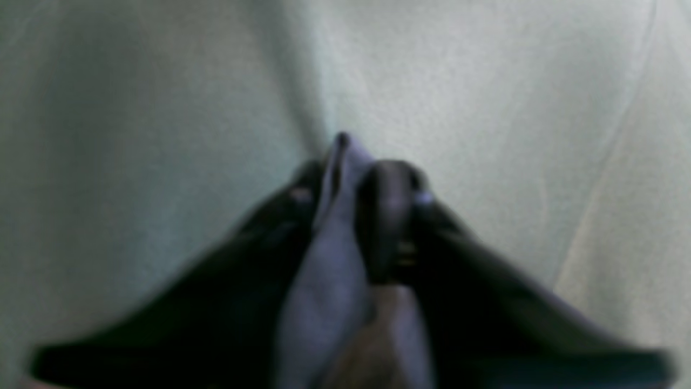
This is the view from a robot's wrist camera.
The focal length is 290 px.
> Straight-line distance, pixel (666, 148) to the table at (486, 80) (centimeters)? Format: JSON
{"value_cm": 9.9}
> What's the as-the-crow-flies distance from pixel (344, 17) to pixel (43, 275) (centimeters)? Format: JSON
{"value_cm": 15.6}
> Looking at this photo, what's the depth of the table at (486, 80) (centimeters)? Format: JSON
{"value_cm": 13.4}
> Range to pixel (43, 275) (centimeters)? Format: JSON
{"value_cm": 10.5}
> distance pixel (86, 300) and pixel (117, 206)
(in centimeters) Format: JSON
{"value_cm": 3.5}
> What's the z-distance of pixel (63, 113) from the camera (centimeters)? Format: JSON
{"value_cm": 11.2}
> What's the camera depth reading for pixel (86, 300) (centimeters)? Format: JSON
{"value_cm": 10.5}
